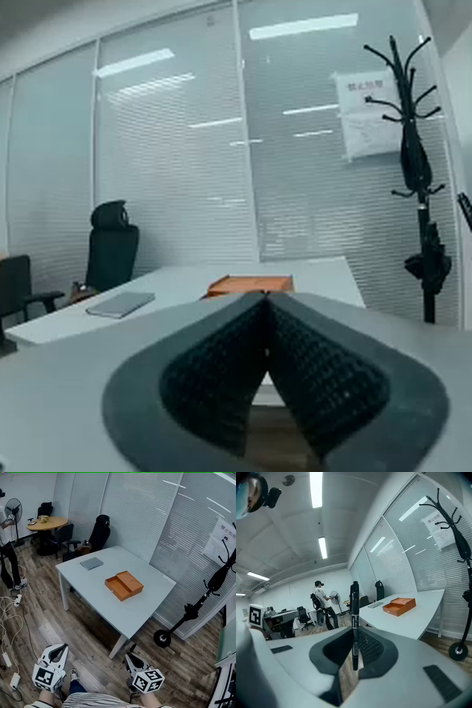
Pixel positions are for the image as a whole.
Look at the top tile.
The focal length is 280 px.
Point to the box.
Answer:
(252,284)

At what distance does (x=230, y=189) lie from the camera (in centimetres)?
156.9

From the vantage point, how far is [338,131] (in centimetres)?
135.2

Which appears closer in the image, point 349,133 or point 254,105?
point 349,133

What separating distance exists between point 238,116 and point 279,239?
732 millimetres

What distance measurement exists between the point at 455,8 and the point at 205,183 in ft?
6.373

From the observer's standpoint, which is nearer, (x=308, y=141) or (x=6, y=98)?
(x=308, y=141)

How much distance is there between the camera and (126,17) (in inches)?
63.55

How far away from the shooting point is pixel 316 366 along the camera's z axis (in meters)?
0.093

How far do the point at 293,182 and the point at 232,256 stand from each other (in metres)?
0.540

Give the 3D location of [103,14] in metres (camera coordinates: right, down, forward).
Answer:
(-1.107, -1.647, 1.663)

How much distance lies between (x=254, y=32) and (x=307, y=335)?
1793 millimetres

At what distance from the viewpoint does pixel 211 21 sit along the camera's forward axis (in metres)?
1.452

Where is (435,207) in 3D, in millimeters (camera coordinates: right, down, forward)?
(1035, -95, 1271)

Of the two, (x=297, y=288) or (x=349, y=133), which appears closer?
(x=297, y=288)

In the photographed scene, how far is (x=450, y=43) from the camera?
1.112m

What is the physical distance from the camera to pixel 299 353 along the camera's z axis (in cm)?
10.2

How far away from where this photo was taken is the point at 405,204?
51.73 inches
